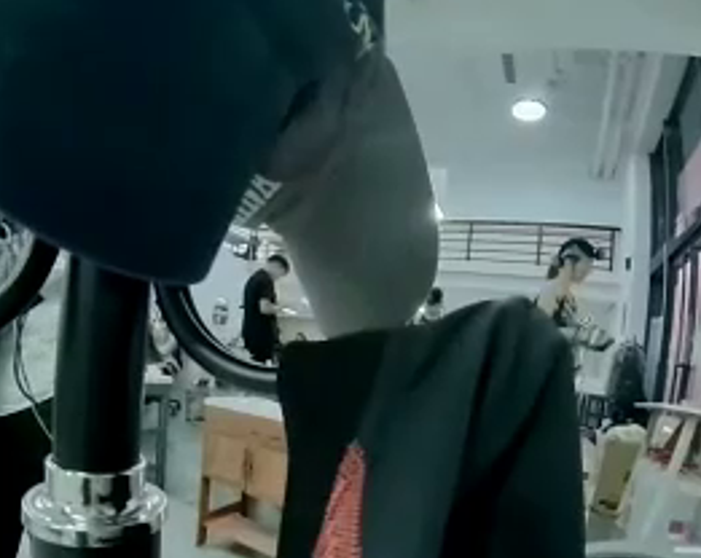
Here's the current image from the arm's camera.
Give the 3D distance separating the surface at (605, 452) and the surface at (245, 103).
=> 2759 mm.
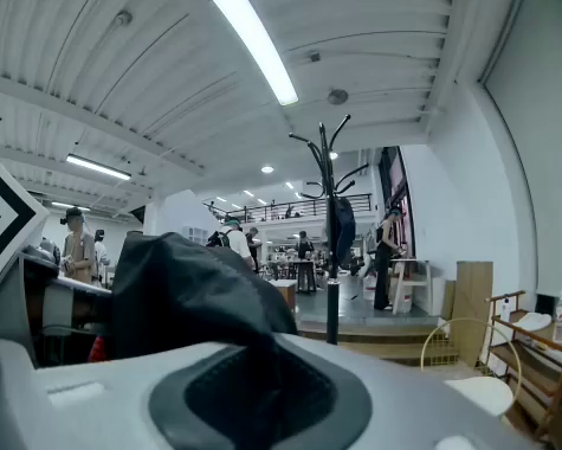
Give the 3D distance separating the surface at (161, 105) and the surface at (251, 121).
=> 1146 mm.
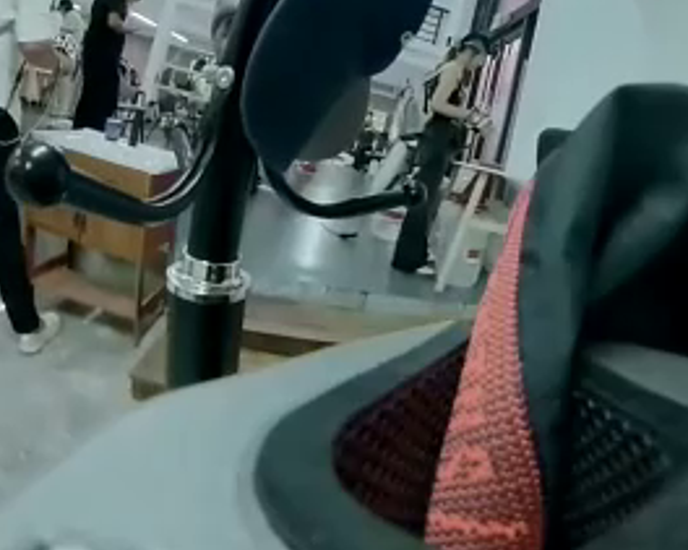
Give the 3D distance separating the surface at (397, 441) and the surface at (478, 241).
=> 2233 mm.
